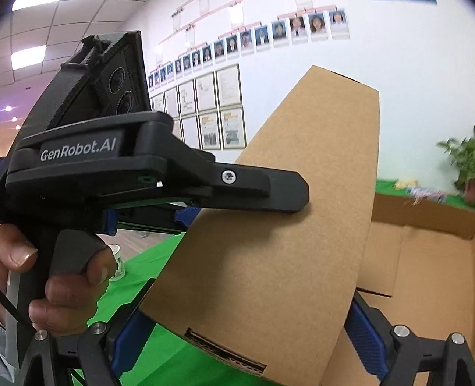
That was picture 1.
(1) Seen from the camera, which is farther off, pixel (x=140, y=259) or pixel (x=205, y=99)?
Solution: Pixel (x=205, y=99) is more distant.
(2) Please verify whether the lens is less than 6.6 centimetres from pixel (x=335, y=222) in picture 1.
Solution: nope
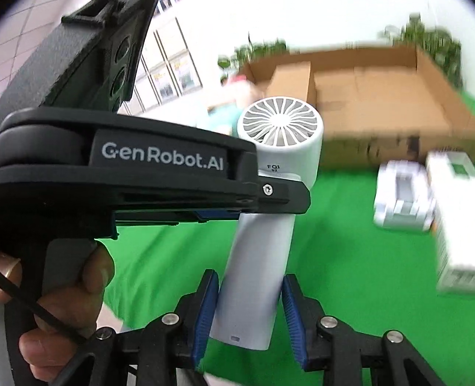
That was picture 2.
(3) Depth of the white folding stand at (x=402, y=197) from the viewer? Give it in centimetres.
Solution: Approximately 17.4 centimetres.
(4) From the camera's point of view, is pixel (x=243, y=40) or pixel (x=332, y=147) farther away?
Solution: Pixel (x=243, y=40) is further.
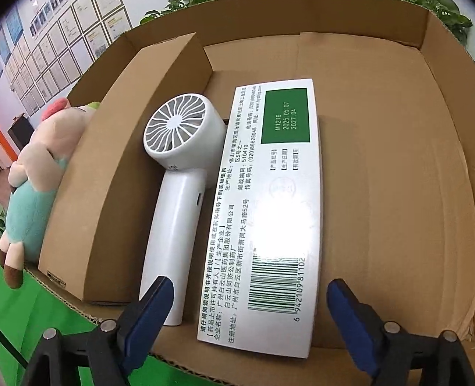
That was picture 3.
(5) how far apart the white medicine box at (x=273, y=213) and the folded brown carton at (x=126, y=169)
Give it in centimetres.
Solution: Best guess: 10.0 centimetres.
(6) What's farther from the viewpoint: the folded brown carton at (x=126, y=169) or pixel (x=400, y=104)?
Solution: That would be pixel (x=400, y=104).
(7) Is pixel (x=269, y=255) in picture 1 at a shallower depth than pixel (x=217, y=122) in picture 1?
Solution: yep
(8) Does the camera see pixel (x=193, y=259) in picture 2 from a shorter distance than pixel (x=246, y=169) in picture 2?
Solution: nope
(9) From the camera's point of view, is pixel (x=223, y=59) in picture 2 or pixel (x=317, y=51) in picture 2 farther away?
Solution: That would be pixel (x=223, y=59) in picture 2.
